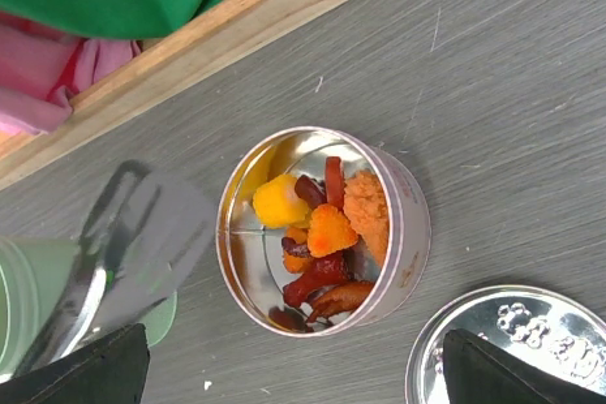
**Question:** Where's the food at (366, 209) relative to the claw, left or right?
**Answer:** That's right.

**Question:** Which way is the round metal tin at (544, 329) from the gripper, left or right?
**Answer:** My answer: right.

**Question:** With 20 cm more along my pointing direction, would I still be short of the food at (366, 209)?
**Answer:** Nope.

